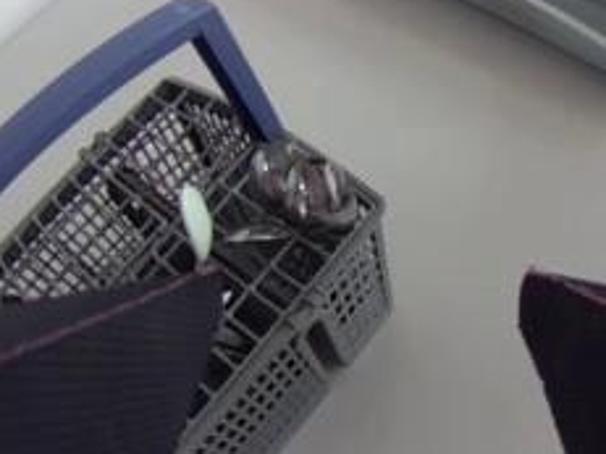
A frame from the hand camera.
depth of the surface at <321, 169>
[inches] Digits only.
9.6

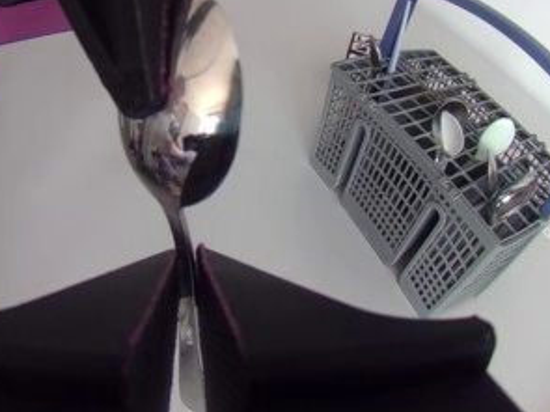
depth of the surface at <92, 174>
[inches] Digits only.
15.4

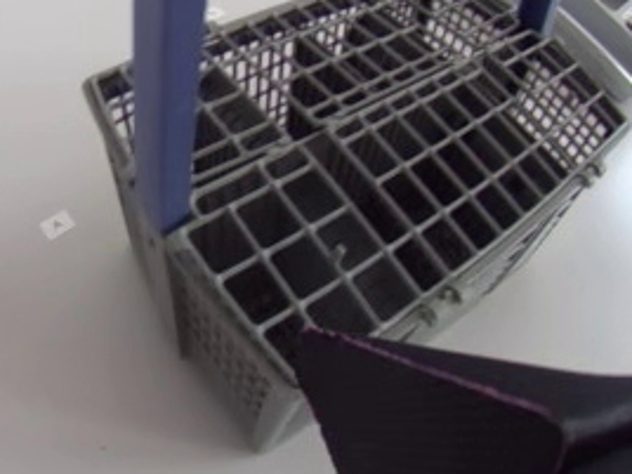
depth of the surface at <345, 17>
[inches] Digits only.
9.1

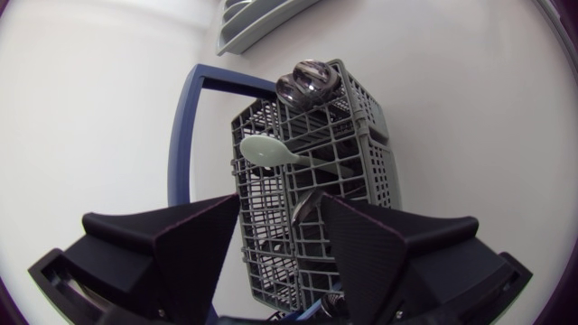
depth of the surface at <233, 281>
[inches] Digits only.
16.0

